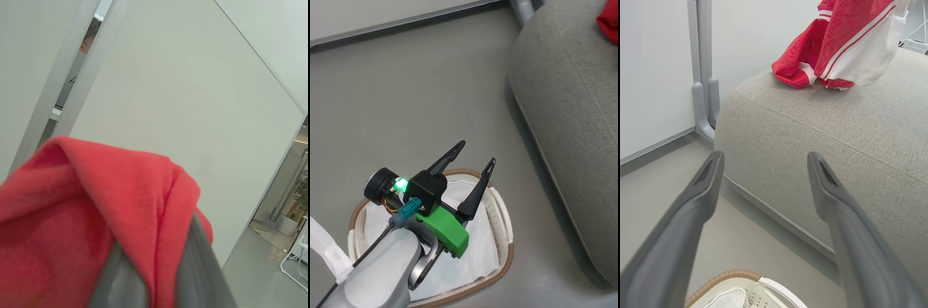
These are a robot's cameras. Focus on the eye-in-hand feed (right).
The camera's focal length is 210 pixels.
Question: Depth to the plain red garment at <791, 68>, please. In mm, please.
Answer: About 418 mm.

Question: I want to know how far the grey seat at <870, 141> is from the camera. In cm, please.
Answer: About 35.1 cm.

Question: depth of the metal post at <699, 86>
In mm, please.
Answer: Looks like 643 mm.

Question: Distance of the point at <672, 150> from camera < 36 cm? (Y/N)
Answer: N

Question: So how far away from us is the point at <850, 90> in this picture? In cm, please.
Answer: About 43.7 cm from the camera.

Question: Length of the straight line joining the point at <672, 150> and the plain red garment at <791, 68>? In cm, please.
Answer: approx 50.1 cm

